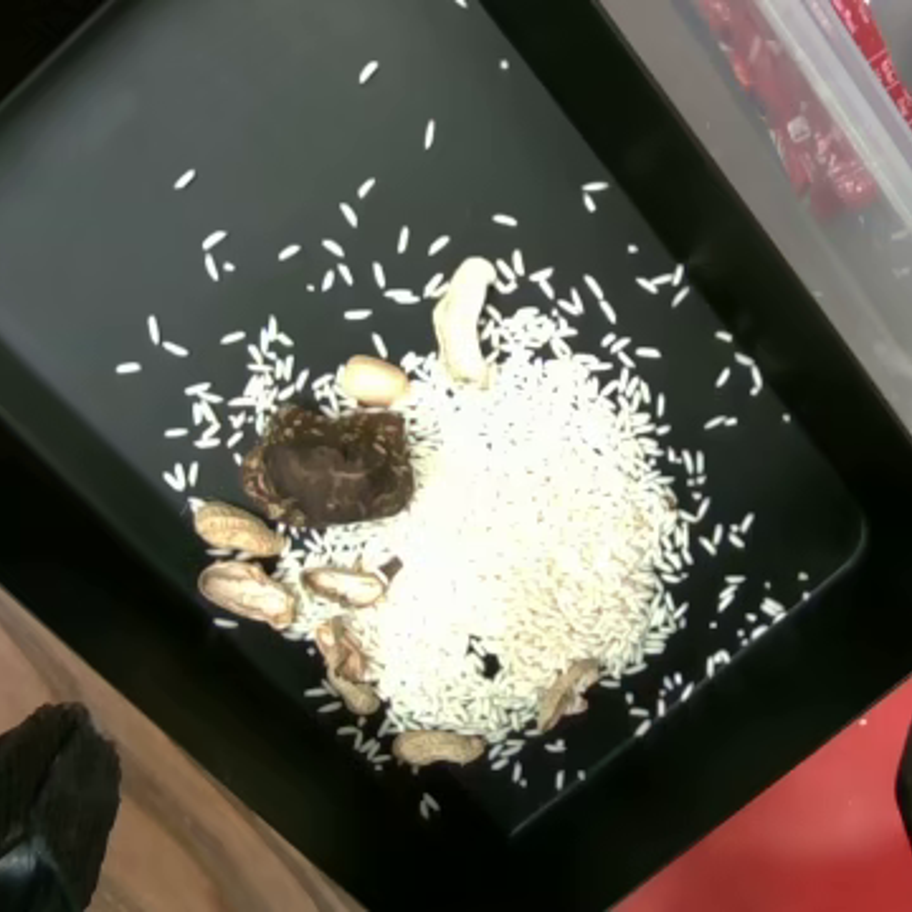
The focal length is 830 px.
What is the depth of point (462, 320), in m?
0.22
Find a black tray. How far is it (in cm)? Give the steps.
Position in the image: (3, 447)
Edge pixels: (97, 666), (635, 66)
Apparent size = √((635 - 97)² + (666 - 66)²) = 806 px
Real size ≈ 18.9 cm
Depth = focal length · real size / apparent size = 830 · 18.9 / 806 = 19.5 cm
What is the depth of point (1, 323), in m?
0.21
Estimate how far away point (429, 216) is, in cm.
21.5
